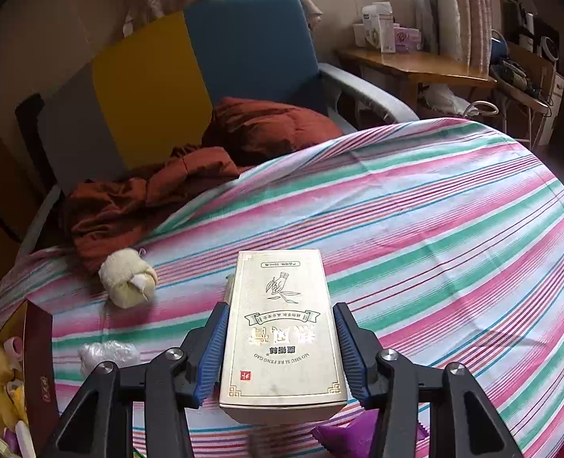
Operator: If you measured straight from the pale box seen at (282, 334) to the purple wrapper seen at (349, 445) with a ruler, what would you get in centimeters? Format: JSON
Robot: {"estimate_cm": 8.8}
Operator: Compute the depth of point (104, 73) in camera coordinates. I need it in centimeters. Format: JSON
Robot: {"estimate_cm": 52.8}
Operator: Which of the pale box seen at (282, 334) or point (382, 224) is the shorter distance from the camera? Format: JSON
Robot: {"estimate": "pale box seen at (282, 334)"}
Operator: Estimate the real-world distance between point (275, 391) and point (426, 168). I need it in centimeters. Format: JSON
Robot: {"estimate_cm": 31.0}
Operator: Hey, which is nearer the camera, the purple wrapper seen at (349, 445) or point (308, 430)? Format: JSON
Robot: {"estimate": "purple wrapper seen at (349, 445)"}
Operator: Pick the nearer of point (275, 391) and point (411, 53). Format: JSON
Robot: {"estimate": "point (275, 391)"}
